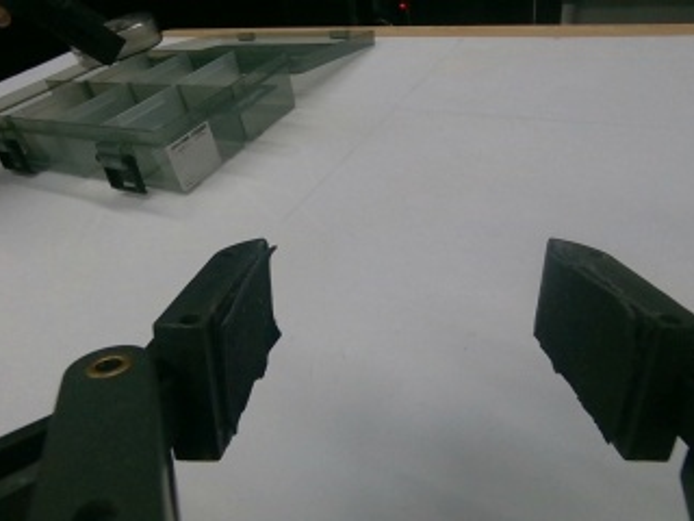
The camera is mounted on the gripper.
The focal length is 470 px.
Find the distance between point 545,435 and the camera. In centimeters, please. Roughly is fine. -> 14
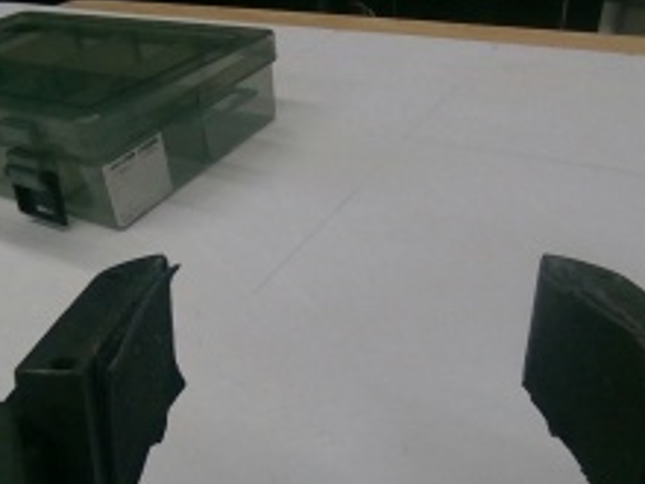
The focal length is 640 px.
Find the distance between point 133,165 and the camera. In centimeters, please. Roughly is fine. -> 26
